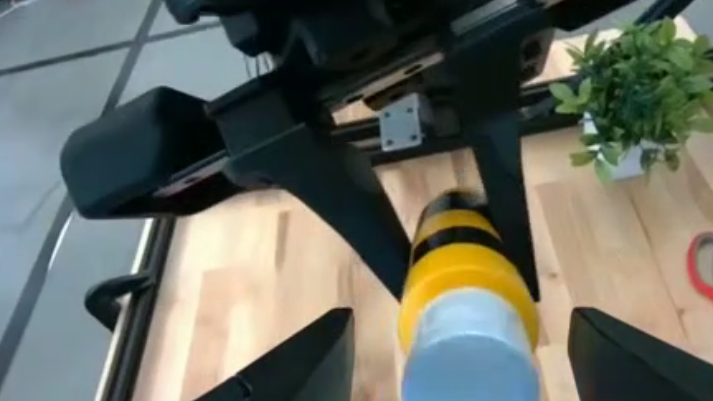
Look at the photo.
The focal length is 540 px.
Which side of the cap @ (471, 378) would you tap to send it toward the middle of the picture, right or left?
Answer: right
In a 1x2 grid whose cells are indexed by increasing x, which cell contains the cap @ (471, 378), column 1 or column 0?
Answer: column 1
